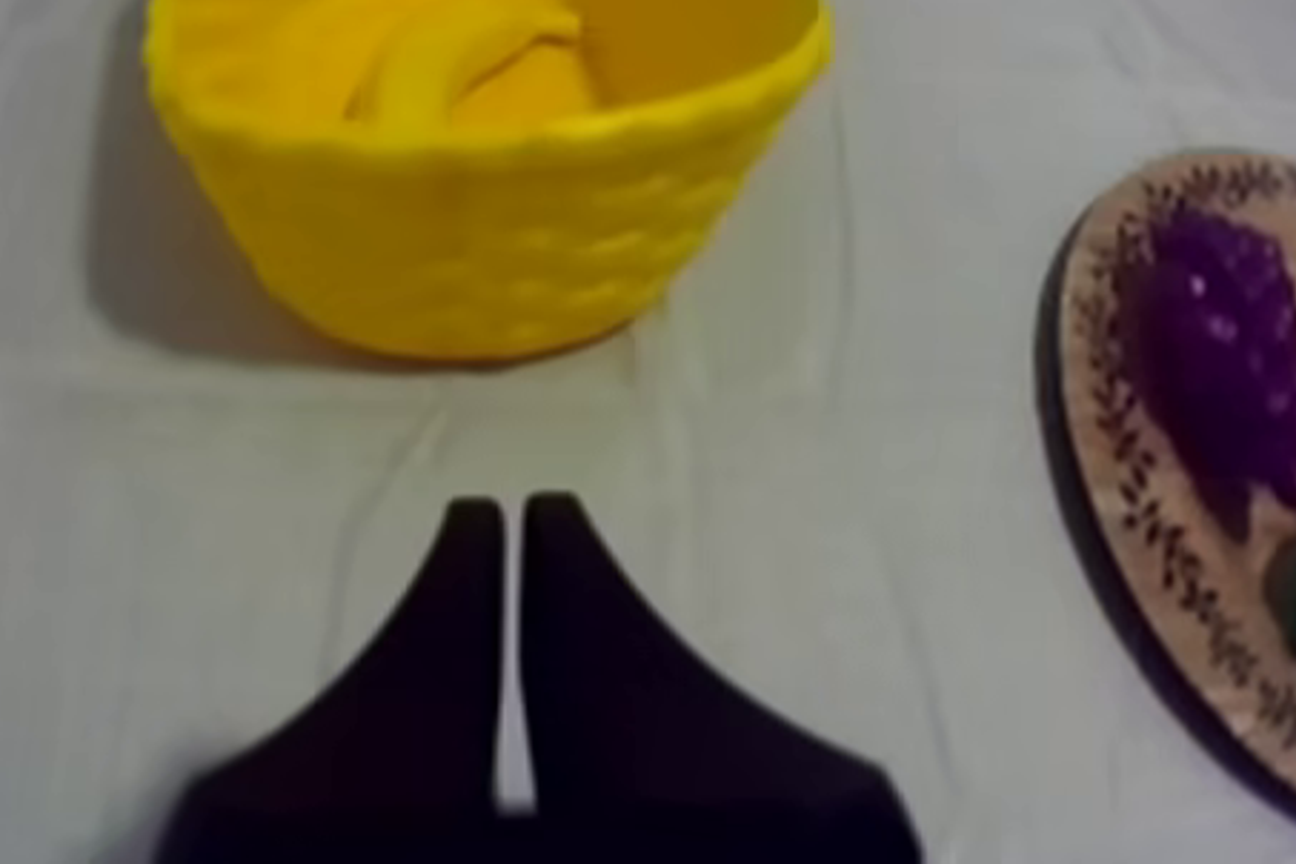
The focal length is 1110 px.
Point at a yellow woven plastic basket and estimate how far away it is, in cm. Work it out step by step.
Location: (482, 218)
Edges: (150, 75), (819, 75)
Size in the image = 819 − 150 = 669 px
Real size ≈ 17.9 cm
Distance from the camera = focal length × real size ÷ size in the image = 1110 × 17.9 ÷ 669 = 29.7 cm
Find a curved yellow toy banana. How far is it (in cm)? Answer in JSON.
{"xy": [447, 41], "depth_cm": 44.8}
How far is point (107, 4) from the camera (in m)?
0.480
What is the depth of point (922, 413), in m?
0.360
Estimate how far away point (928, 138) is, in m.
0.446
